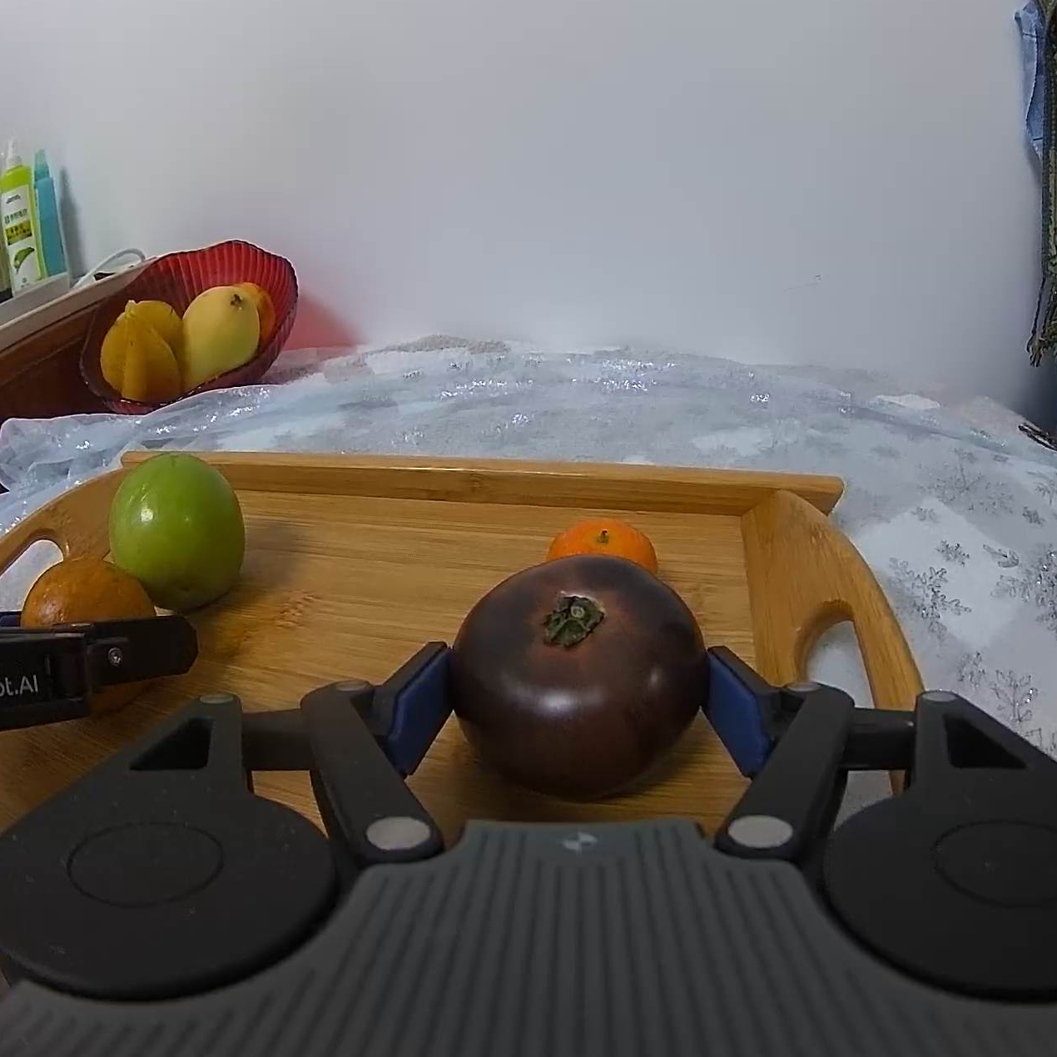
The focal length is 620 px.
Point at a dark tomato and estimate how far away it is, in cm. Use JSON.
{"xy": [579, 675], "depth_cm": 12.2}
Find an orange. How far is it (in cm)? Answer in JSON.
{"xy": [82, 588], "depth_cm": 15.2}
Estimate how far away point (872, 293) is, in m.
0.517
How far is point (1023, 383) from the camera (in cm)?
52.7
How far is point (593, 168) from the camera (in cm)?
49.7
